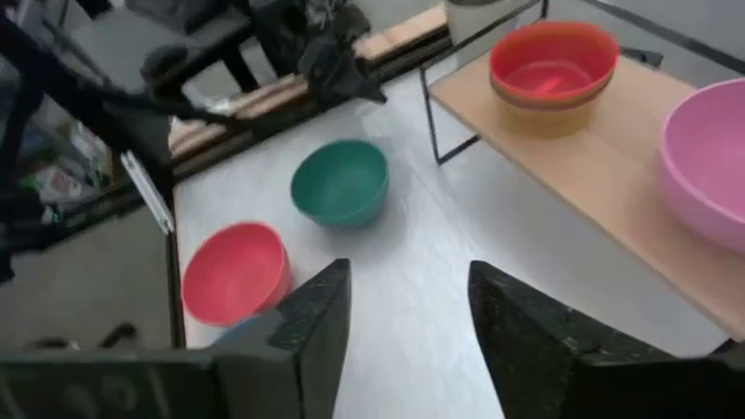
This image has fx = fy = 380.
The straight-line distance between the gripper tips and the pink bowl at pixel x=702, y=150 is 340 mm.
